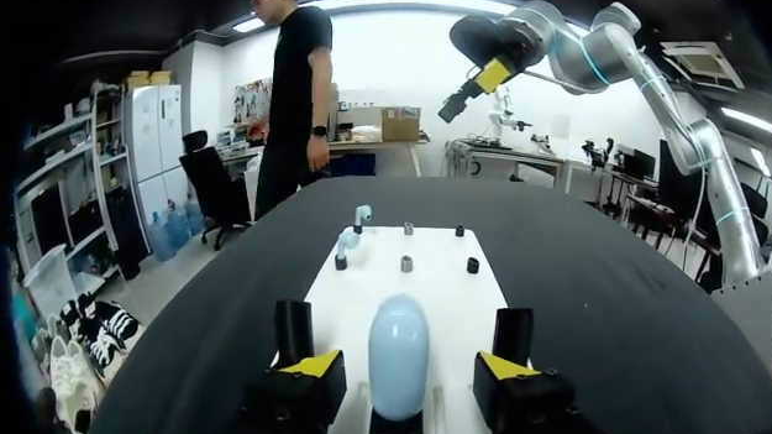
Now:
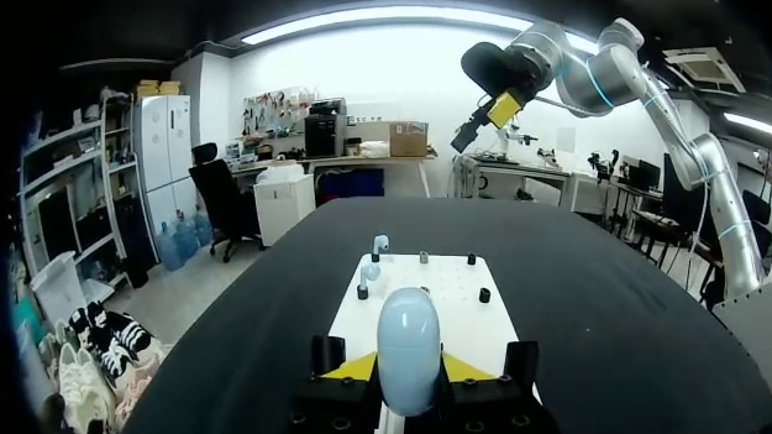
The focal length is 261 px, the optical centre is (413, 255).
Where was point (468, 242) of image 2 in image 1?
[457, 217]
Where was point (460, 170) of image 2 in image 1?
[452, 155]
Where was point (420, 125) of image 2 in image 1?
[412, 110]
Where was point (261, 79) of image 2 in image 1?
[252, 67]
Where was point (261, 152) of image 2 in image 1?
[252, 139]
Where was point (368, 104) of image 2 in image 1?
[360, 89]
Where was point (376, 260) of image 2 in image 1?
[358, 231]
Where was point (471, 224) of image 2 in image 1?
[460, 200]
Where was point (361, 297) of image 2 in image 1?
[339, 267]
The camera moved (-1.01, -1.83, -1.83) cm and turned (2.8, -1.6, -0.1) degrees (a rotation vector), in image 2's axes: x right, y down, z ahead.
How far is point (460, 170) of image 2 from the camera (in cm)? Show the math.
Same point in image 1: (452, 155)
Lens distortion: small
Without the rotation = (452, 155) rotated by (-2.8, 1.6, 0.1) degrees = (459, 169)
Shift in x = 459 − 460 = -1 px, too small to triangulate
Depth by eye ≈ 272.3 cm
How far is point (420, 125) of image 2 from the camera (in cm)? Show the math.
Same point in image 1: (412, 110)
Lens distortion: too large to triangulate
Depth by eye ≈ 227.0 cm
